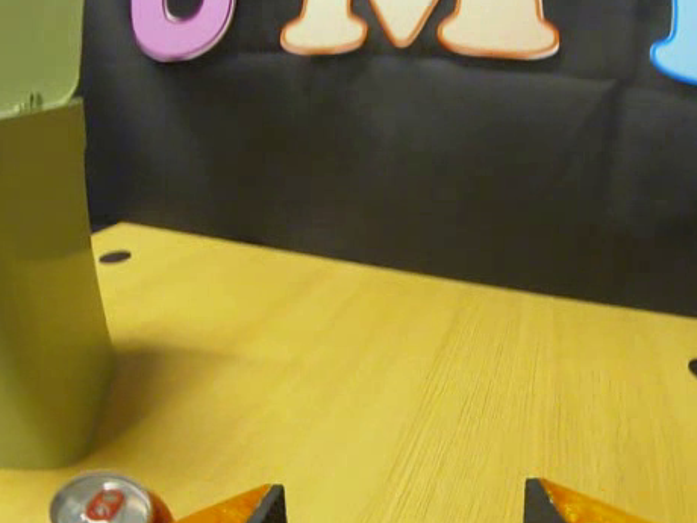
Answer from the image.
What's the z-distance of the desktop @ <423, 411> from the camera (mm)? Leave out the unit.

415

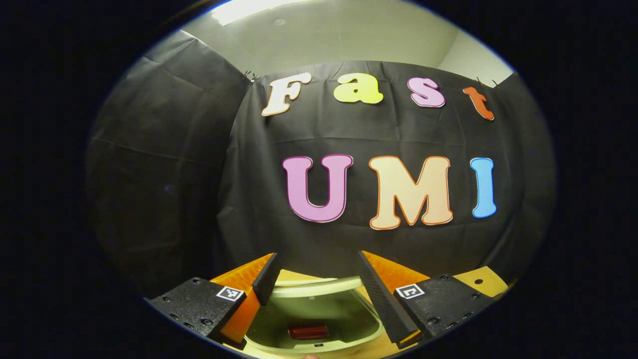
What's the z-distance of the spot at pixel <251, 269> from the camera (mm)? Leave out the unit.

107

